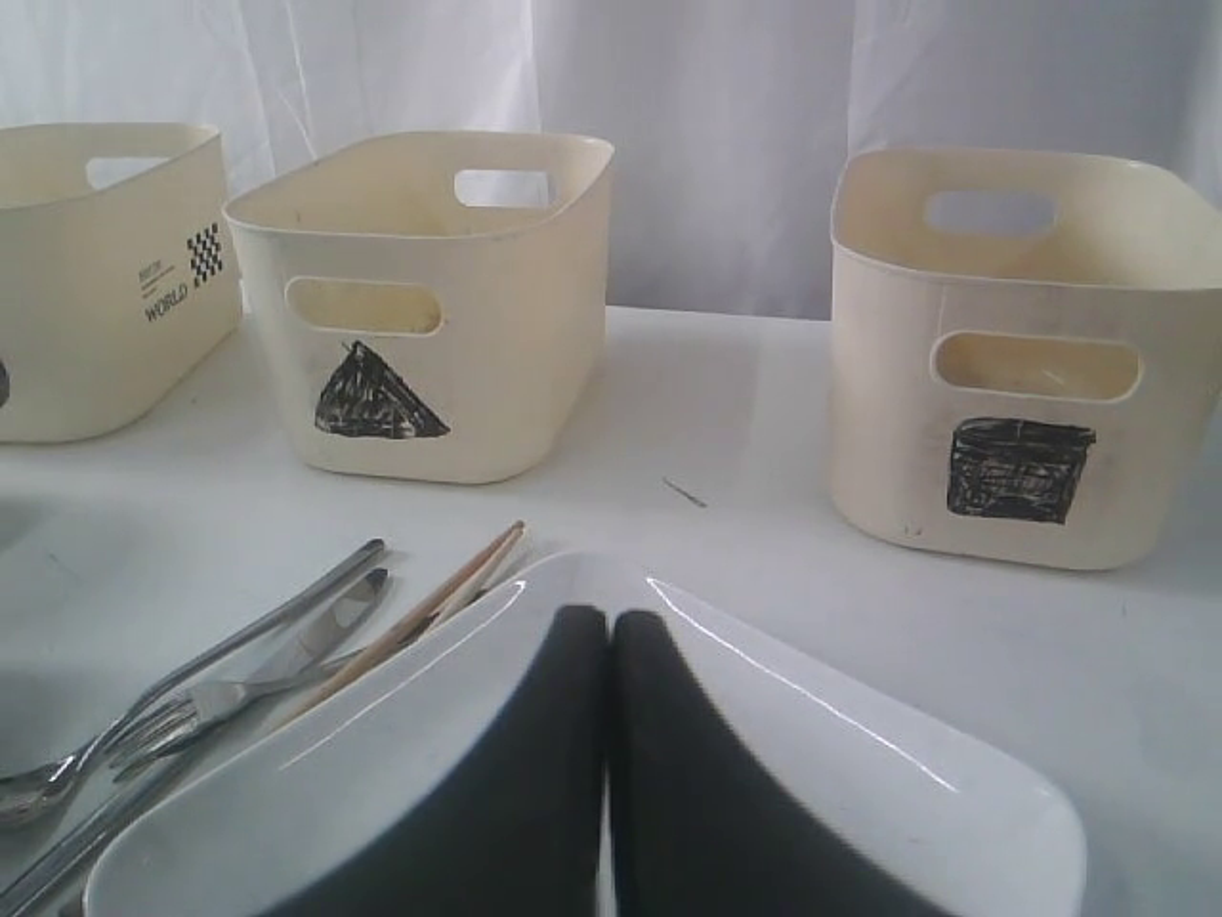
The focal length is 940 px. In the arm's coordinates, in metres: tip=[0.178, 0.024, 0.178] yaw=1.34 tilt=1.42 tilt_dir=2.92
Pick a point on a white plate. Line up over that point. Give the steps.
White plate: pixel (860, 763)
Where the gripper would land: below the image
Gap right in the image ≈ 0.081 m
Gap up in the image ≈ 0.146 m
Image right, in the arm's axes = (cos(yaw), sin(yaw)) = (cos(1.34), sin(1.34)) = (0.229, 0.973)
Image up, in the arm's axes = (-sin(yaw), cos(yaw)) = (-0.973, 0.229)
Move = gap right · image right + gap up · image up = 0.081 · (0.229, 0.973) + 0.146 · (-0.973, 0.229) = (-0.124, 0.112) m
Target = tip + move = (0.178, 0.024) + (-0.124, 0.112) = (0.054, 0.136) m
Distance to move = √((-0.124)² + 0.112²) = 0.167 m
Lined up to begin with (within 0.02 m)? 0.167 ≥ 0.02, so no
